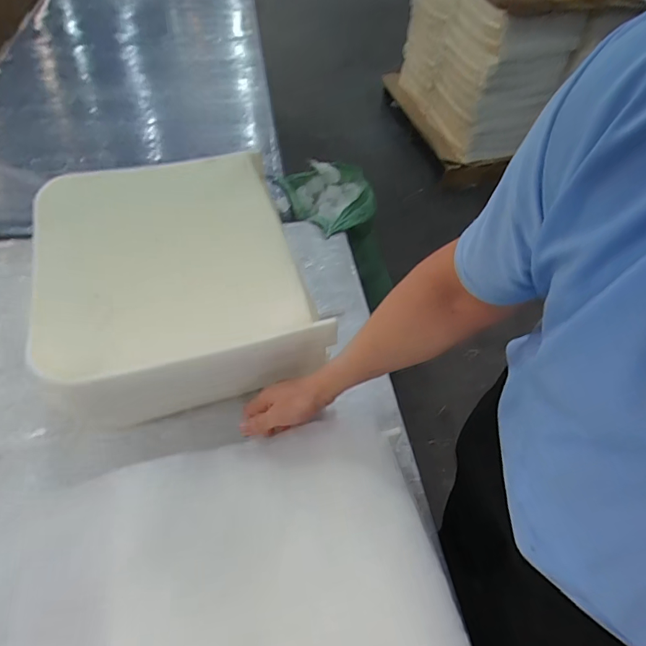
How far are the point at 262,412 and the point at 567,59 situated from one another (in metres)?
2.017

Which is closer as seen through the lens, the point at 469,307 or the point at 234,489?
the point at 469,307

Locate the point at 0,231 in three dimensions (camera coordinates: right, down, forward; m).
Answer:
(-0.700, -0.200, 0.925)

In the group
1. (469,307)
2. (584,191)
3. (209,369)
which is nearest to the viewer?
(584,191)

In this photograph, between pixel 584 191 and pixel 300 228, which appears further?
pixel 300 228

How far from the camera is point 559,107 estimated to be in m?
0.263

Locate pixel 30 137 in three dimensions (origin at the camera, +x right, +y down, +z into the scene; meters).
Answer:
(-0.859, -0.545, 1.253)

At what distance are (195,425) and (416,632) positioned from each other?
43.5cm

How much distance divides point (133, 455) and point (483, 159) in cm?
207.1

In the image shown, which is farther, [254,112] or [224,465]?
[254,112]

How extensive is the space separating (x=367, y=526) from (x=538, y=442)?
0.951ft

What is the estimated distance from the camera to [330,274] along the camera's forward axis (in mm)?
942

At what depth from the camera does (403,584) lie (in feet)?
1.794

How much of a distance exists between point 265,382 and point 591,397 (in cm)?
51.6

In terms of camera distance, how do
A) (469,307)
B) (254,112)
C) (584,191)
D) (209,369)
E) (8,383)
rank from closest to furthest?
1. (584,191)
2. (469,307)
3. (209,369)
4. (8,383)
5. (254,112)

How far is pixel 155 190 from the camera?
841 mm

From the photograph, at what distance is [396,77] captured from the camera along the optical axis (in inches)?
94.81

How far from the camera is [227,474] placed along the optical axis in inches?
23.53

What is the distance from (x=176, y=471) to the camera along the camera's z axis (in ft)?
1.917

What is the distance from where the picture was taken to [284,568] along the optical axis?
55.3cm

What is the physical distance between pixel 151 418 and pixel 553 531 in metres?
0.573

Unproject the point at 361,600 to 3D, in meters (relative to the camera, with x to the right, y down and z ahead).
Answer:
(0.049, 0.351, 0.538)

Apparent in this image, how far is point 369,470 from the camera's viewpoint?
63.1 cm
